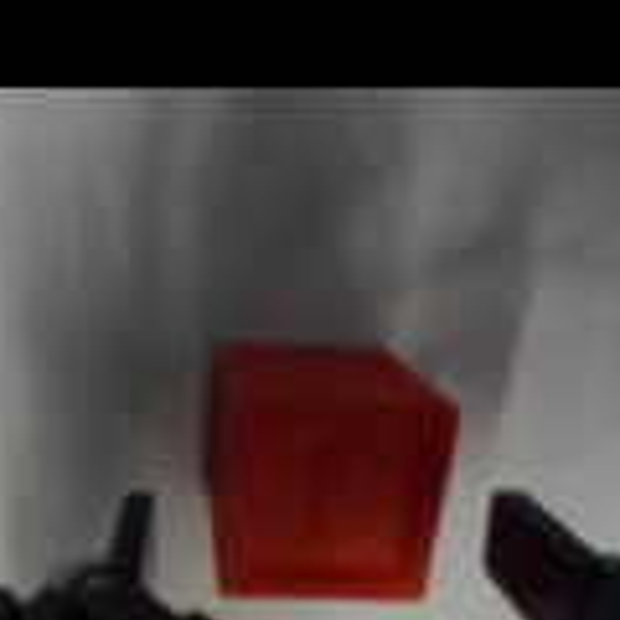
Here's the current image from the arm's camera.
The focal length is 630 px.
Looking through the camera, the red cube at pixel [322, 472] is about 14.6 centimetres away.
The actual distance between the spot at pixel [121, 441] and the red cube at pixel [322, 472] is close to 7.5 centimetres.
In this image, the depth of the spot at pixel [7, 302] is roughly 17.5 centimetres.
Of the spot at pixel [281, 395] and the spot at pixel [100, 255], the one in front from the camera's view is the spot at pixel [281, 395].
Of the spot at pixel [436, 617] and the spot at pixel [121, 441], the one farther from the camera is the spot at pixel [436, 617].
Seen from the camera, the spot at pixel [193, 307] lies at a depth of 18.6 centimetres.
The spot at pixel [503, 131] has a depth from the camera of 19.4 centimetres.
